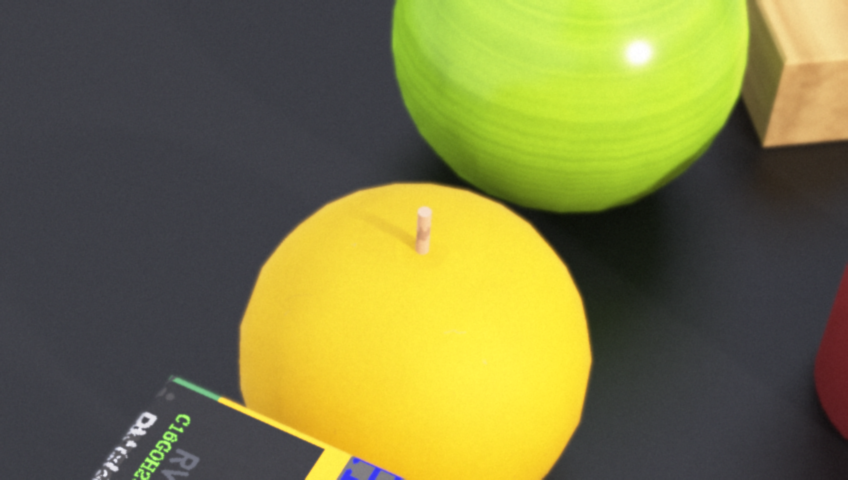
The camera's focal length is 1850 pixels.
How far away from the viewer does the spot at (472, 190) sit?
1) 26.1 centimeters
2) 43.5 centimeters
2)
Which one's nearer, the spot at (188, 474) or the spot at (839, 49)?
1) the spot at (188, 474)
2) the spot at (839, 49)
1)
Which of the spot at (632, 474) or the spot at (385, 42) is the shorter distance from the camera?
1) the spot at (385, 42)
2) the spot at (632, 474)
2)
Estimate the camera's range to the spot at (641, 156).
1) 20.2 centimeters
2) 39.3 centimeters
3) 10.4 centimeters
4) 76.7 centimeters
2)
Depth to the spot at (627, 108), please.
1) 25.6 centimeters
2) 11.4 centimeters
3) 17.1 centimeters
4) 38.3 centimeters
4)
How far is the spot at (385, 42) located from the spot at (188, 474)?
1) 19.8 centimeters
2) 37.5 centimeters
1)
